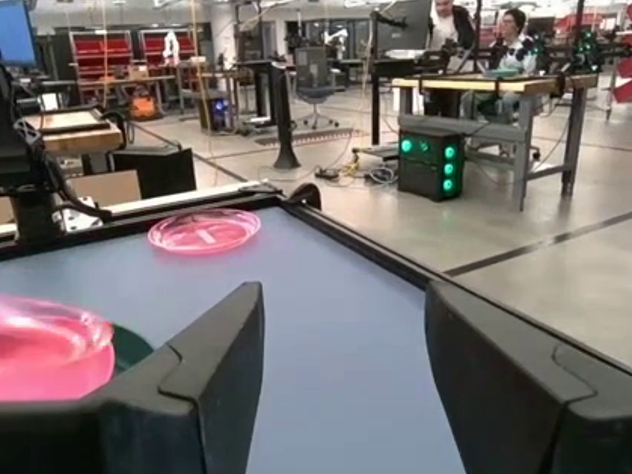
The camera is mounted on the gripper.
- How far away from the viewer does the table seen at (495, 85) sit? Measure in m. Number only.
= 2.82
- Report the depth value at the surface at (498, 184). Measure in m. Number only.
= 3.75
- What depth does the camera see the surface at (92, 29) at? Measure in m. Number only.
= 4.17
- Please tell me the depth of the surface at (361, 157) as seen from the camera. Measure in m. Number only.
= 4.32
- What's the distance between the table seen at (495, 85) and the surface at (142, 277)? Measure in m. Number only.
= 2.72
